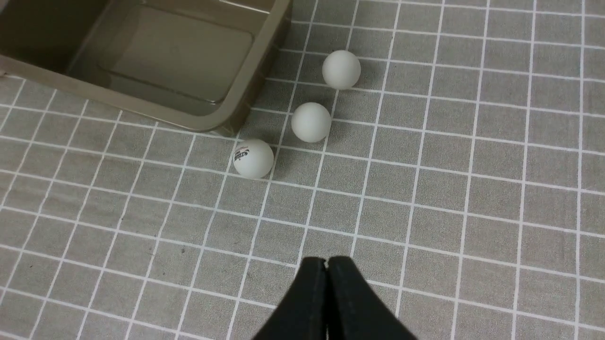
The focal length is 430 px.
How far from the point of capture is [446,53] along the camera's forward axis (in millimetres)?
468

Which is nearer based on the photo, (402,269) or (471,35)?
(402,269)

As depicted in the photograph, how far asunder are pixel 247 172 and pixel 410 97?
189mm

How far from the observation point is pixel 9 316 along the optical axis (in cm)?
43.1

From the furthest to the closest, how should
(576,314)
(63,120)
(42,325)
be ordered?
(63,120) → (42,325) → (576,314)

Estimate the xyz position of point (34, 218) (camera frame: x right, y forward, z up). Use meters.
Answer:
(-0.300, 0.466, -0.045)

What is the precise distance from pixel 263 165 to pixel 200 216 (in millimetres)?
87

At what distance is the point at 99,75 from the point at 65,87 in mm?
131

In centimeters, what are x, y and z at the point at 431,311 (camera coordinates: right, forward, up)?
(10.7, 38.2, -11.9)

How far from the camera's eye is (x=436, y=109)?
0.447 metres

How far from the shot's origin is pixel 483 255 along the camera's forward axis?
39.2cm

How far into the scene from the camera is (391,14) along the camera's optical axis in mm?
495

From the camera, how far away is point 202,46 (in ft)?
1.681

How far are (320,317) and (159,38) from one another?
51.4 centimetres

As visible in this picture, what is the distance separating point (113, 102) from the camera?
38.9 cm

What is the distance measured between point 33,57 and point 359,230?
0.410 meters

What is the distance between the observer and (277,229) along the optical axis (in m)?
0.426

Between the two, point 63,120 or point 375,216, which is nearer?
point 375,216

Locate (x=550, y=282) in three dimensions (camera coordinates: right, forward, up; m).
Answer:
(0.209, 0.377, -0.092)

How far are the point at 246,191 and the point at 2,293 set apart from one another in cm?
27.1

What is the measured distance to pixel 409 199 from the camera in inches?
16.49

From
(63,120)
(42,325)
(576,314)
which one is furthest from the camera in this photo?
(63,120)
